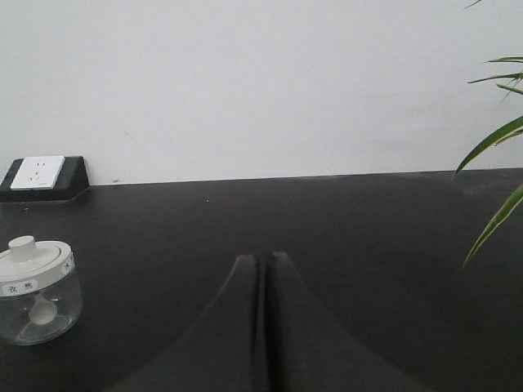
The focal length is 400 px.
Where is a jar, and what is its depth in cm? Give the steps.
Pixel: (41, 294)
Edge pixels: (40, 241), (40, 342)
Size in the image = 342 - 241 = 101 px
Physical size: about 10.6 cm
Depth = focal length * physical size / size in the image = 400 * 10.6 / 101 = 42.0 cm
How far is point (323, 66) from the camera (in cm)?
85.6
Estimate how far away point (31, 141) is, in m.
0.911
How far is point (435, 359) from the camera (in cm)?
36.8
